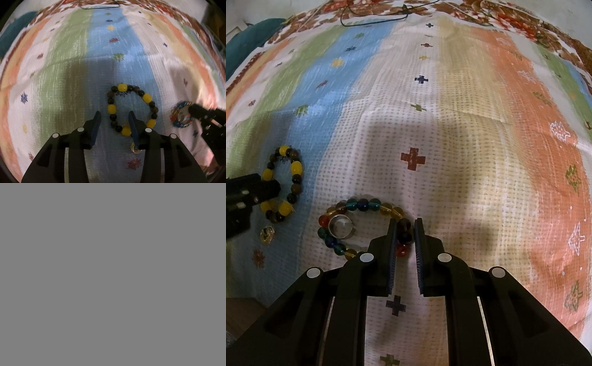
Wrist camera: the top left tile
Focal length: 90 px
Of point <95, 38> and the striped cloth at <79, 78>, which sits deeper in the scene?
point <95, 38>
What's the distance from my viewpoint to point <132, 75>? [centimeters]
13.5
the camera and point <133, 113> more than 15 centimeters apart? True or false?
False.
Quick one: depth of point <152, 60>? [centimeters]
14.8
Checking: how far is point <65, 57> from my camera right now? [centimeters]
13.8
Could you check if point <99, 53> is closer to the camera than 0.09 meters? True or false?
False.
